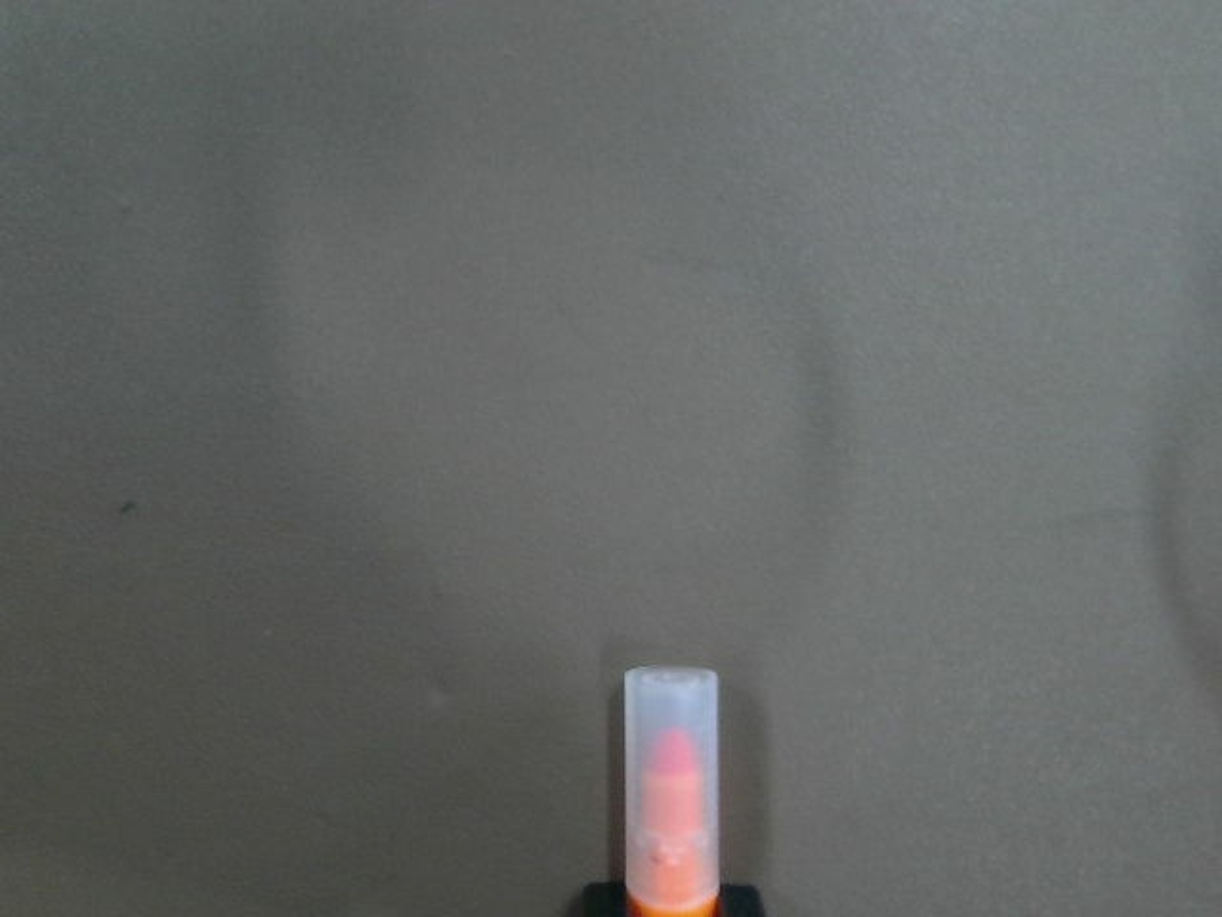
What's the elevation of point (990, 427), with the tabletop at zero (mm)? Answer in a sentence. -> Its height is 0 mm.
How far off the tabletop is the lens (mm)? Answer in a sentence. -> It's 157 mm up.
